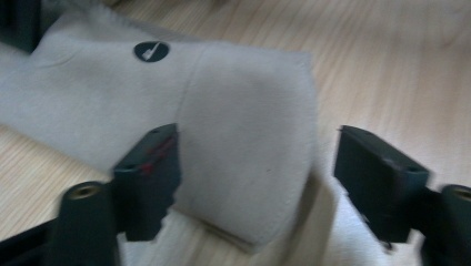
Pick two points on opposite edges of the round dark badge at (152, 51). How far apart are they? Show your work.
Actual span ≈ 1.6 cm
Opposite edges: (134, 53), (168, 50)
Span in pixels = √((168 − 134)² + (53 − 50)²) = 34 px
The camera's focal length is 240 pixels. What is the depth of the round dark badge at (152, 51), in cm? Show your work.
Depth = focal length × actual span ÷ span in pixels = 240 × 1.6 ÷ 34 = 11.3 cm
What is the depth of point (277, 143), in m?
0.096
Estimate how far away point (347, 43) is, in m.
0.146
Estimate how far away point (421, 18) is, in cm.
15.1
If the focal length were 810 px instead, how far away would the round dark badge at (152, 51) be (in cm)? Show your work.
Depth = focal length × actual span ÷ span in pixels = 810 × 1.6 ÷ 34 = 38.1 cm
